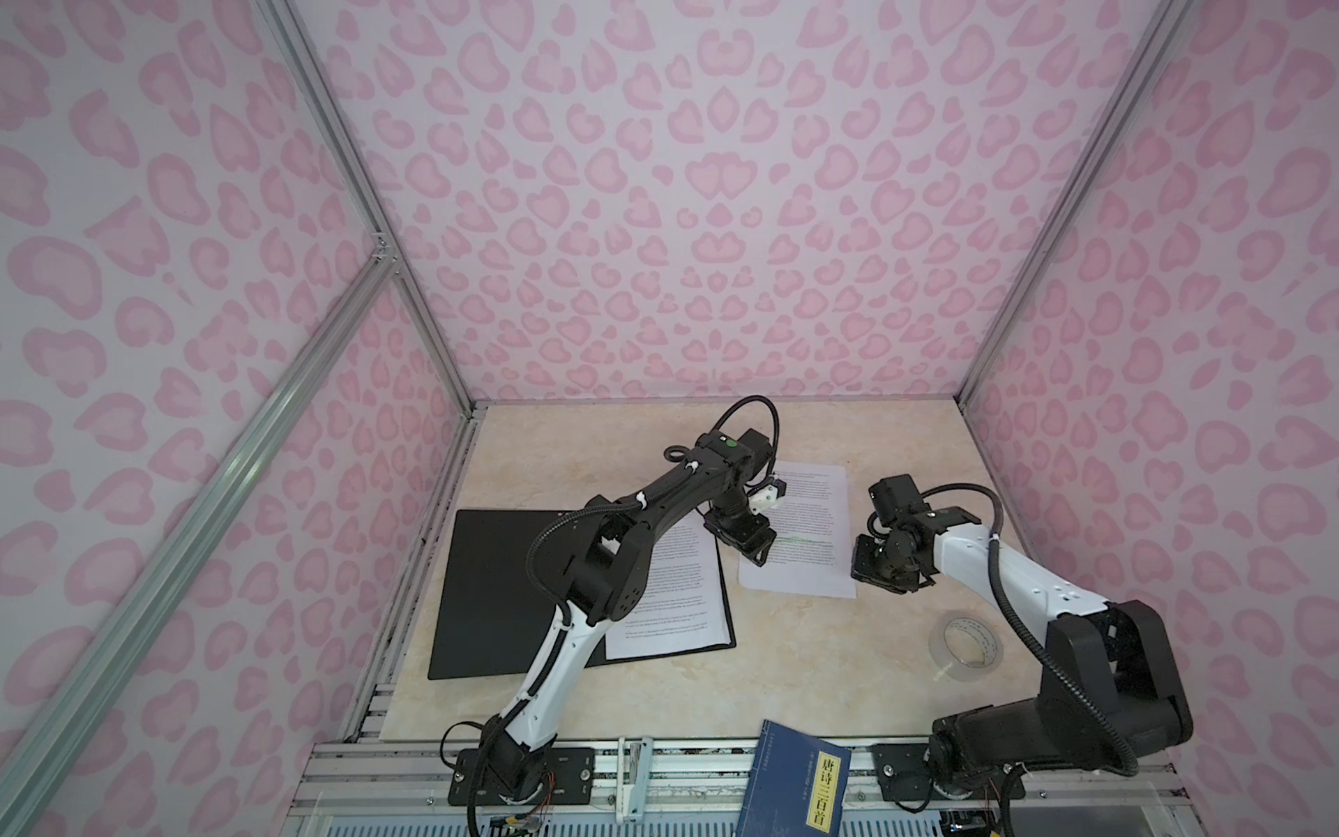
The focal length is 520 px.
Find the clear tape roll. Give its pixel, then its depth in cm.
(955, 653), 82.2 cm
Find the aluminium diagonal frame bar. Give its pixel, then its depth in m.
(159, 580), 0.519 m
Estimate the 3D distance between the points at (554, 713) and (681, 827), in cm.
24.9
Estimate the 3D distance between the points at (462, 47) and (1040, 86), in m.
0.85
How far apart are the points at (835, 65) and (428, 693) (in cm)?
114.1
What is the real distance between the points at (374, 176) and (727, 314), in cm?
66.4
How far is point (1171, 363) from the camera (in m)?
0.76
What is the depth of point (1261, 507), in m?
0.64
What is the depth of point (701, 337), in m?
1.14
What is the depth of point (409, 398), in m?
1.04
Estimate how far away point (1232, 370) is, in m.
0.67
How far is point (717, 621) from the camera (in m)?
0.89
